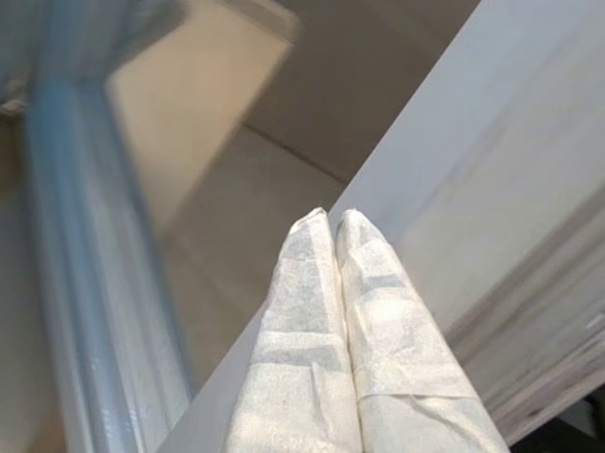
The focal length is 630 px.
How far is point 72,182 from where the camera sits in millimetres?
379

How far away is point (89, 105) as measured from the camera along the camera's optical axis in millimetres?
428

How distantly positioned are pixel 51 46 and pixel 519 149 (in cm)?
36.4

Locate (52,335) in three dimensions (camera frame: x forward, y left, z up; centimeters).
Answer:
(34.0, 14.0, -6.1)

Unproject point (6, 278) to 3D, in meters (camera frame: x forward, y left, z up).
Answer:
(0.361, 0.176, -0.030)

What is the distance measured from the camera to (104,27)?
0.410 metres

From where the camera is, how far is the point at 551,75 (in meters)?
0.120

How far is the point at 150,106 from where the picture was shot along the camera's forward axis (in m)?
0.574

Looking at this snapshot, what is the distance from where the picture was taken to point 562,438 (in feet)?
1.719

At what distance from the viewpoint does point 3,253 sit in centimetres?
37.2

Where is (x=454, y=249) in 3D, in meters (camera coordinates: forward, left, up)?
(0.136, -0.032, -0.005)

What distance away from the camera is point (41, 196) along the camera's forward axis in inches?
15.05

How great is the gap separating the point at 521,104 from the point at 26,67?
0.378m

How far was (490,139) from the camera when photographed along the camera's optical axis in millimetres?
128
